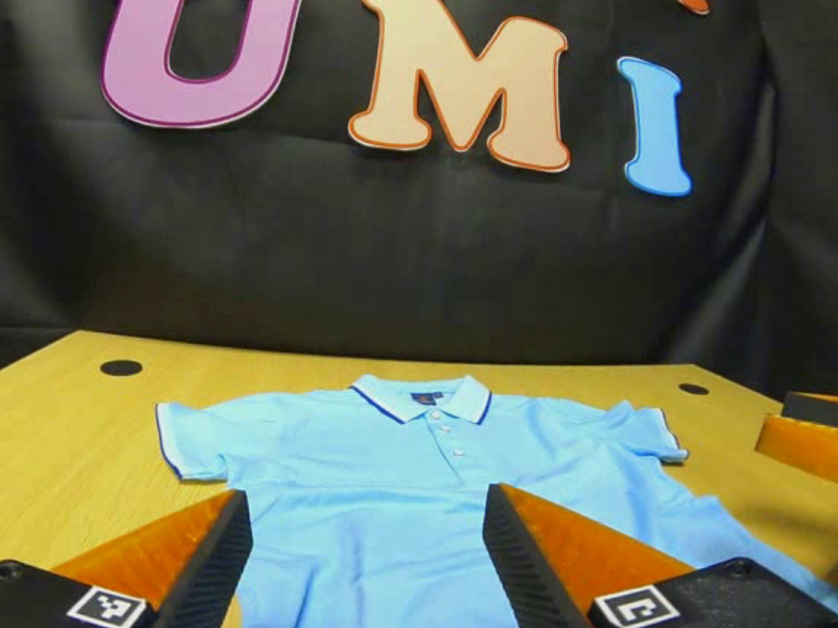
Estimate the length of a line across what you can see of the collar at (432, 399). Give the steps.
Physical size: about 14.0 cm
Edge pixels: (364, 398), (490, 400)
Size in the image = sqrt((490 - 364)^2 + (400 - 398)^2) = 126 px
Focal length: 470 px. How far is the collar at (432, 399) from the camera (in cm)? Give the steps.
Depth = focal length * physical size / size in the image = 470 * 14.0 / 126 = 52.2 cm
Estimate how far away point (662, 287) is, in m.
0.677
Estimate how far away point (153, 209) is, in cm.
56.9
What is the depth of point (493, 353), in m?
0.673
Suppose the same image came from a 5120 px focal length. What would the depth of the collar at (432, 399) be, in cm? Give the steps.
Depth = focal length * physical size / size in the image = 5120 * 14.0 / 126 = 568.9 cm
